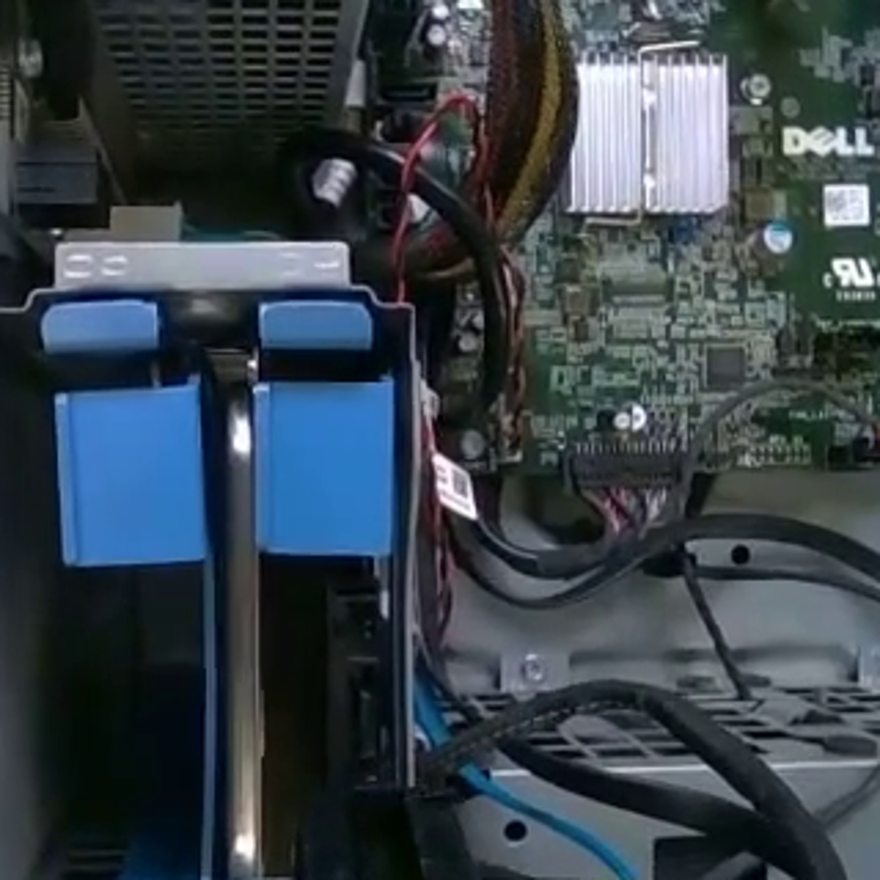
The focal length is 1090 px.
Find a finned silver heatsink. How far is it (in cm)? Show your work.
Position in the image: (653, 122)
Opposite edges: (649, 53), (649, 213)
Apparent size = 213 - 53 = 160 px
Real size ~ 4.4 cm
Distance from the camera = focal length * real size / apparent size = 1090 * 4.4 / 160 = 30.0 cm
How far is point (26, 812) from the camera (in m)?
0.212
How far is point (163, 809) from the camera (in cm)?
26.6
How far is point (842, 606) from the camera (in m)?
0.319
